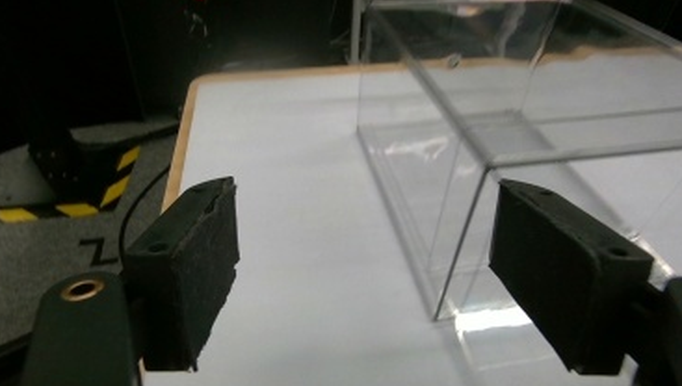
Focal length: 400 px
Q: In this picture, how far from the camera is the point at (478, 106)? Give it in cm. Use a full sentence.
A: Looking through the camera, the point at (478, 106) is about 35.6 cm away.
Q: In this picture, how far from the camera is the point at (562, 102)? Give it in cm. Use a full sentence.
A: Looking through the camera, the point at (562, 102) is about 32.2 cm away.
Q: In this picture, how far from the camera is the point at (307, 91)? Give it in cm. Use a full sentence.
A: Looking through the camera, the point at (307, 91) is about 39.2 cm away.
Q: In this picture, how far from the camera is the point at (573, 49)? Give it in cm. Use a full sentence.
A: Looking through the camera, the point at (573, 49) is about 30.3 cm away.
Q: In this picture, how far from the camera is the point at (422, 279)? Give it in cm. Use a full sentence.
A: Looking through the camera, the point at (422, 279) is about 24.1 cm away.
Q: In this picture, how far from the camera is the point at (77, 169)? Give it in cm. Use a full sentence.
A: Looking through the camera, the point at (77, 169) is about 111.7 cm away.
